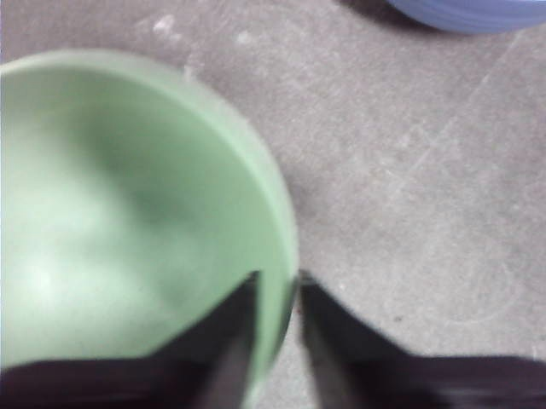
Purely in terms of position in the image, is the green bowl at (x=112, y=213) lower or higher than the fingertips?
higher
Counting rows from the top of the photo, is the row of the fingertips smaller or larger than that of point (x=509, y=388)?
smaller
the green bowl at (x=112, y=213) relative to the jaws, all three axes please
0.081 m to the left, 0.002 m up, 0.061 m forward
